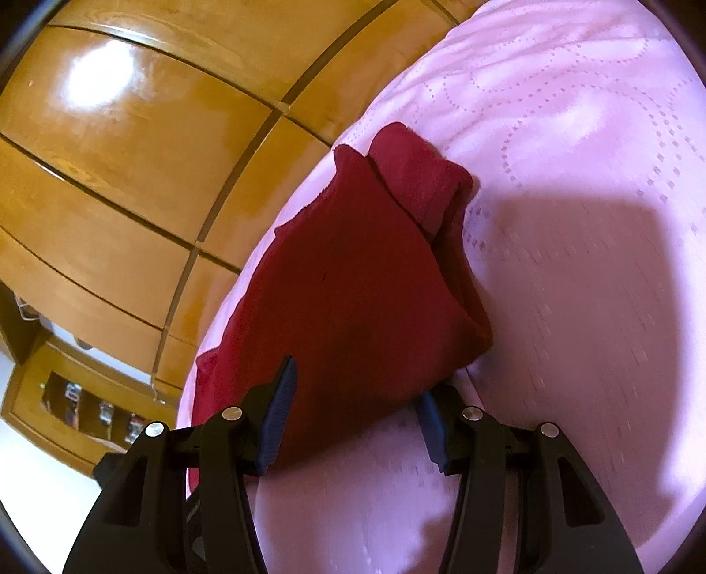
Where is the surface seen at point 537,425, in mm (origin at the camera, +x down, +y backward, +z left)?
(41, -65, -59)

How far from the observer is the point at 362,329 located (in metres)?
0.125

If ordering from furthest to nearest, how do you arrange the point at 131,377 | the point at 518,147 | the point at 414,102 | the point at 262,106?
1. the point at 131,377
2. the point at 262,106
3. the point at 414,102
4. the point at 518,147

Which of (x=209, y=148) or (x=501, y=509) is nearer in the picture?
(x=501, y=509)

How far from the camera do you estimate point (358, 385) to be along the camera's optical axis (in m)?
0.118

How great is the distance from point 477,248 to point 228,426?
12.1cm

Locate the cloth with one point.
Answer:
(353,283)

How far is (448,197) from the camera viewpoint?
0.403ft

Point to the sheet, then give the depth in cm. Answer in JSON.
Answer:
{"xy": [574, 221], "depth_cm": 7.7}

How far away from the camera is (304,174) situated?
1.693ft

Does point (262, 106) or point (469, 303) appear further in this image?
point (262, 106)

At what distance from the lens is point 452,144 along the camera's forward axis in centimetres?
15.8

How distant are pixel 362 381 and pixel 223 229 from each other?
1.881ft

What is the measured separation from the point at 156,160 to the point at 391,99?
48.3 centimetres

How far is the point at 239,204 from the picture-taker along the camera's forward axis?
0.535 m

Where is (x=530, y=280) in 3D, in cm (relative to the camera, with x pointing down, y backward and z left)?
(-0.6, -8.8, -6.7)

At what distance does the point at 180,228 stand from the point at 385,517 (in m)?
0.665

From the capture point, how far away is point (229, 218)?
55.3cm

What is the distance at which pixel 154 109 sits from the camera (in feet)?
1.114
